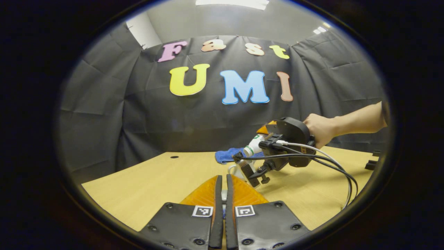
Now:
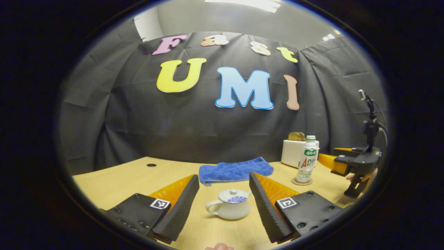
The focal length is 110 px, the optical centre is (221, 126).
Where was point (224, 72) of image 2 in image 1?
[226, 75]
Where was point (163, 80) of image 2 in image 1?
[175, 85]
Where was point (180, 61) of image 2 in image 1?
[187, 67]
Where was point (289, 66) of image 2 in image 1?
[281, 63]
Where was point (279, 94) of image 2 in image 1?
[273, 89]
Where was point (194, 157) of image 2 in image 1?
[209, 147]
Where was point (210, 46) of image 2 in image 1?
[210, 51]
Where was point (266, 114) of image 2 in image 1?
[264, 106]
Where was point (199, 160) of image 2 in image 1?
[213, 149]
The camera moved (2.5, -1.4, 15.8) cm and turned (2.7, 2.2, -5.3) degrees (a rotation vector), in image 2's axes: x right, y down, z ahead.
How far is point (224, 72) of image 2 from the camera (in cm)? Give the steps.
Same point in image 1: (226, 75)
Lens distortion: too large to triangulate
Depth by eye: about 64.7 cm
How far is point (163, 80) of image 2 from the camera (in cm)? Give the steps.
Same point in image 1: (175, 85)
Lens distortion: too large to triangulate
Depth by eye: about 60.7 cm
